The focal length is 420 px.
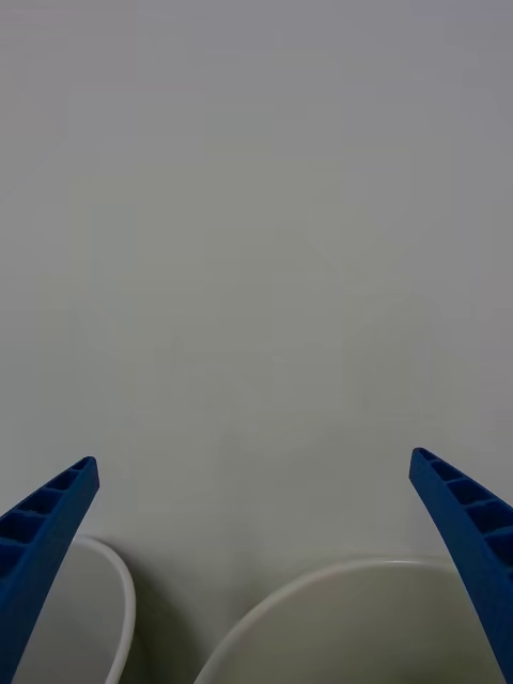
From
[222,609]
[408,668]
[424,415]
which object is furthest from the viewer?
[222,609]

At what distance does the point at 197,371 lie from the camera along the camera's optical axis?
23.1cm

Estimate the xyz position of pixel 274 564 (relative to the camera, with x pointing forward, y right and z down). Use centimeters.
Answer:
(26.6, 1.2, 14.1)

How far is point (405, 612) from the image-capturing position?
233 mm

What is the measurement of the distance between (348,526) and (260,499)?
0.053m

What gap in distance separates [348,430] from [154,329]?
4.63 inches

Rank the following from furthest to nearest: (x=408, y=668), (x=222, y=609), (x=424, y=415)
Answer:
(x=222, y=609) > (x=408, y=668) > (x=424, y=415)

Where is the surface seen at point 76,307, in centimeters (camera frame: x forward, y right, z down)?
(23.9, -10.2, -2.1)

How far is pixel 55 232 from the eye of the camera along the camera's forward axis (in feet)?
0.768

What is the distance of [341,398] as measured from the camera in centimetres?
21.6

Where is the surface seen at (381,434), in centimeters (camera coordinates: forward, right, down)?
(21.5, 6.5, 4.7)

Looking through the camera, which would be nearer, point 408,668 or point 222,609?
point 408,668

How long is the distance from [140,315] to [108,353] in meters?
0.032

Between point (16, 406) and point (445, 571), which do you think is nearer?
point (445, 571)

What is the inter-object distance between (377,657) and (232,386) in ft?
0.596

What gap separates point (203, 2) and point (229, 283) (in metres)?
0.127

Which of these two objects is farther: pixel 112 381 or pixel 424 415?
pixel 112 381

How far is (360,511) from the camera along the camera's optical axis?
234mm

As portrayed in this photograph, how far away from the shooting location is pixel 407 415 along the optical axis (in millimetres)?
210

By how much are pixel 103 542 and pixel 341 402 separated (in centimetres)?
20.7

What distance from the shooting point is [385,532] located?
0.769ft

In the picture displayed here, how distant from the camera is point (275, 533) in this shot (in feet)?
0.838

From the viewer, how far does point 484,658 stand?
223 mm
